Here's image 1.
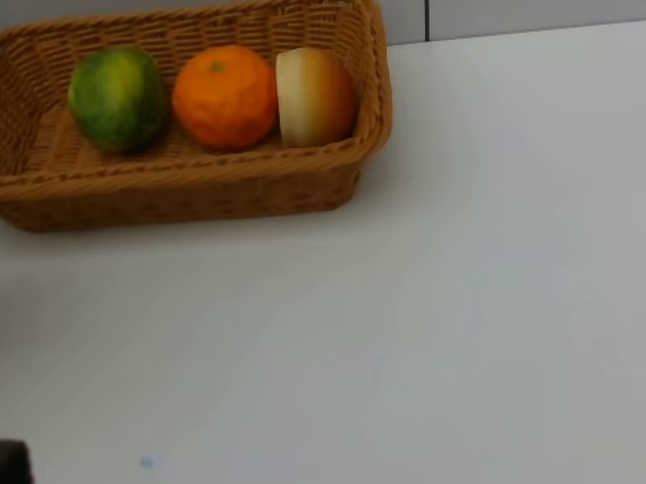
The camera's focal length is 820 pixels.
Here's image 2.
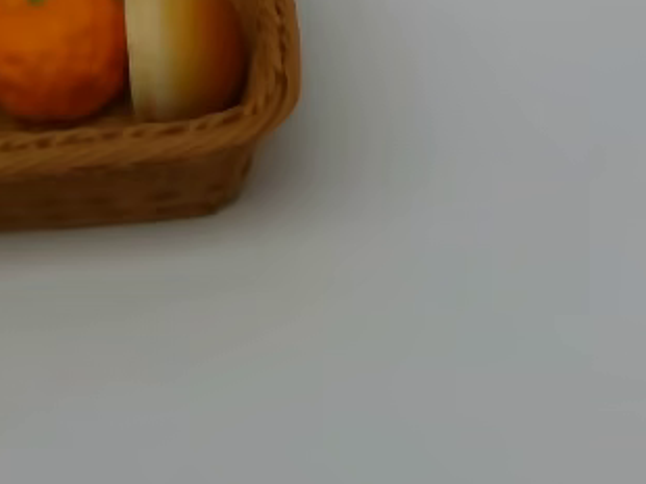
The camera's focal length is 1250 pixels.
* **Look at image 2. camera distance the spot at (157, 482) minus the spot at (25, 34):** -3 inches
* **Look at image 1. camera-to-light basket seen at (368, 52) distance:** 20 inches
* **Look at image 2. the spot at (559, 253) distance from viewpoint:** 19 inches
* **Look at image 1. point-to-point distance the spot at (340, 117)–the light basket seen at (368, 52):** 2 inches
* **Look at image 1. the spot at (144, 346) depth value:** 17 inches
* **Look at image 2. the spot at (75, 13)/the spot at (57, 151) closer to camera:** the spot at (57, 151)
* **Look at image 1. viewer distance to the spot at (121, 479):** 15 inches
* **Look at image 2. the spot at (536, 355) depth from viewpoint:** 17 inches
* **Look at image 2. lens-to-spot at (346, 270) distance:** 19 inches
